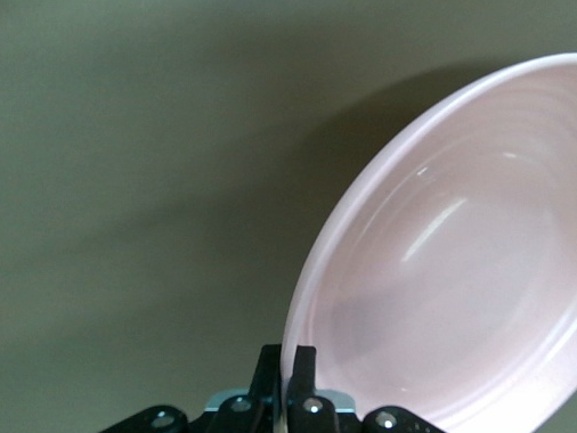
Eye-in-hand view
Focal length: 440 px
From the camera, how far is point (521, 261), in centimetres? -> approx. 19.9 cm
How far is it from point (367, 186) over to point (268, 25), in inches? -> approx. 3.4 in
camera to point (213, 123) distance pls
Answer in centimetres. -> approx. 19.4 cm
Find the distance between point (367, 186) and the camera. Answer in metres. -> approx. 0.136 m
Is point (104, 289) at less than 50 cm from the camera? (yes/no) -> yes
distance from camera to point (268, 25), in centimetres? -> approx. 17.6 cm
